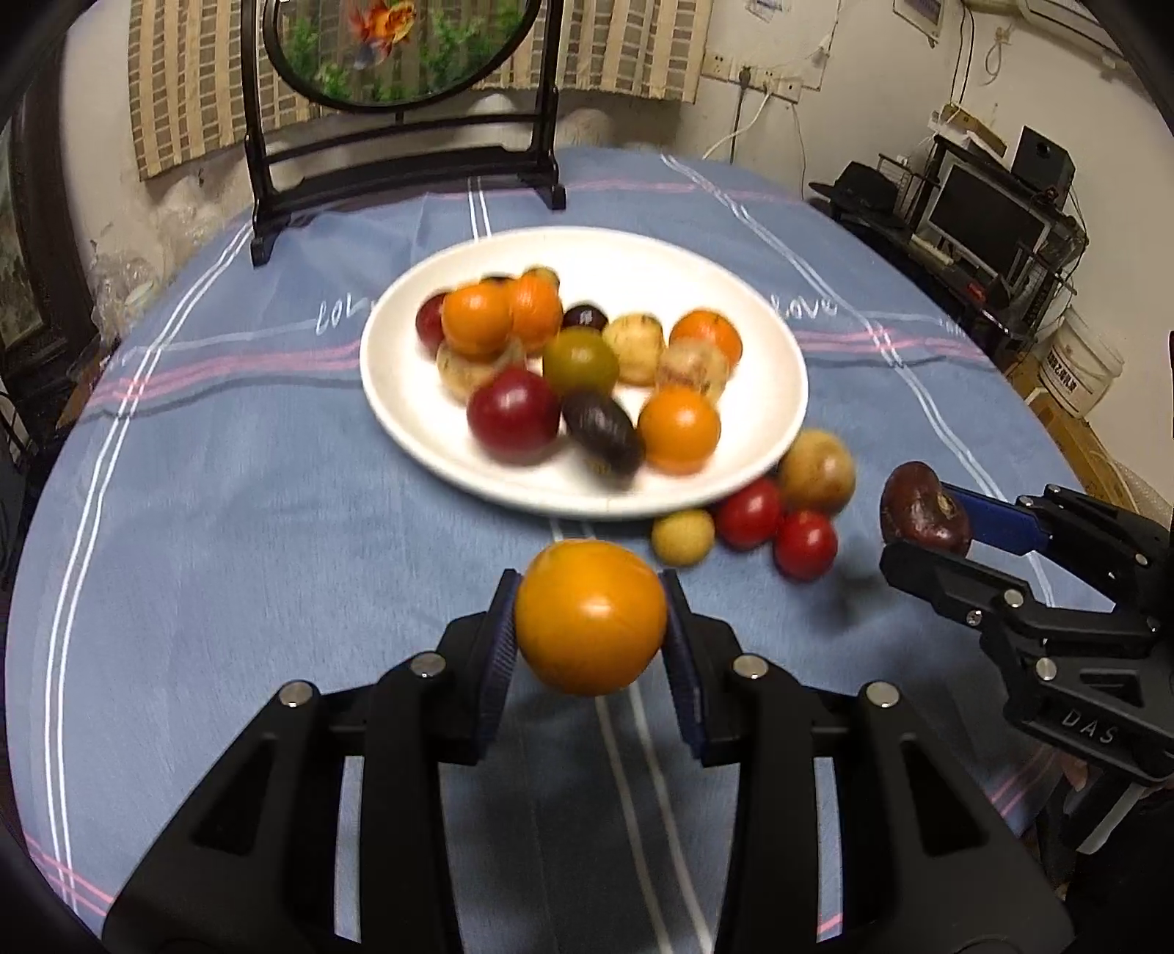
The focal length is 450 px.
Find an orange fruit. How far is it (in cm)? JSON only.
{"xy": [591, 616], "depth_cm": 9.0}
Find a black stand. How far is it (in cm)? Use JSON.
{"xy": [403, 166], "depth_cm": 40.2}
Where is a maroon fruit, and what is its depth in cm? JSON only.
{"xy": [922, 517], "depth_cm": 11.6}
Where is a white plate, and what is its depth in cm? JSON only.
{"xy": [412, 410], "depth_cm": 21.5}
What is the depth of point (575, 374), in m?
0.214
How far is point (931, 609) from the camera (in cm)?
17.9
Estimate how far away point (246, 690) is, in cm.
12.8
